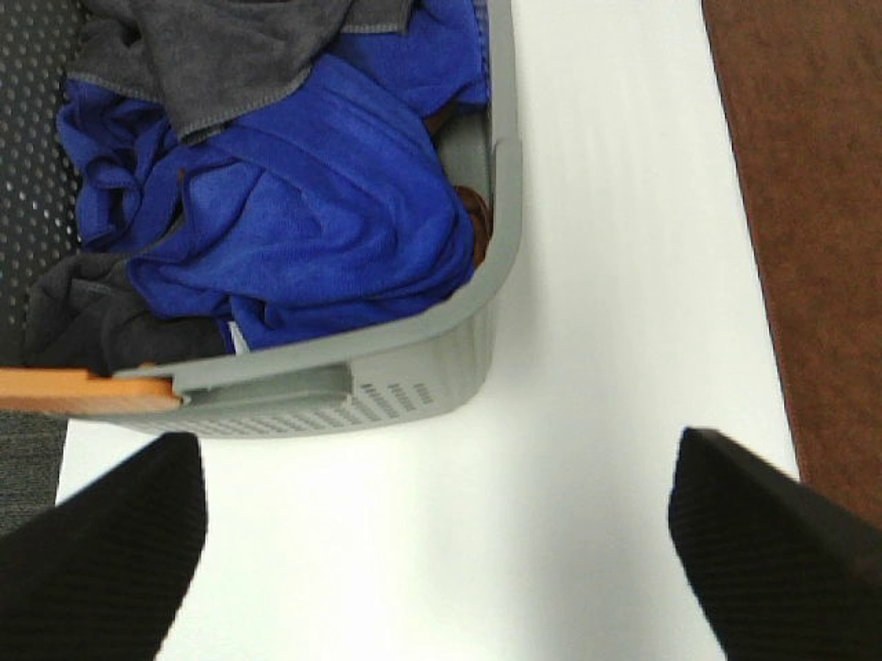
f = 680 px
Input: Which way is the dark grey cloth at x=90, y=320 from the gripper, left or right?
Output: Left
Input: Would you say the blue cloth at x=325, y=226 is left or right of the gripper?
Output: Left
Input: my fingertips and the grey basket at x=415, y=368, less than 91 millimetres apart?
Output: No
